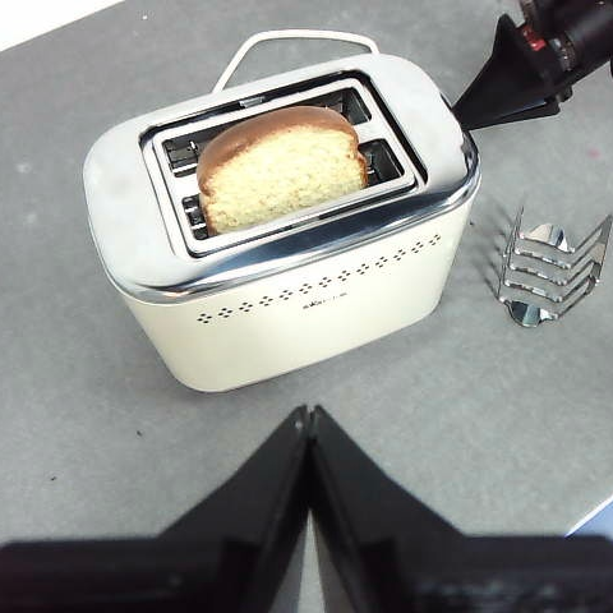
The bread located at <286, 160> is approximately 0.063 m in width.
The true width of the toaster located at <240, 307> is 0.241 m.
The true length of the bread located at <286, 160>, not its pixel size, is 0.103 m.
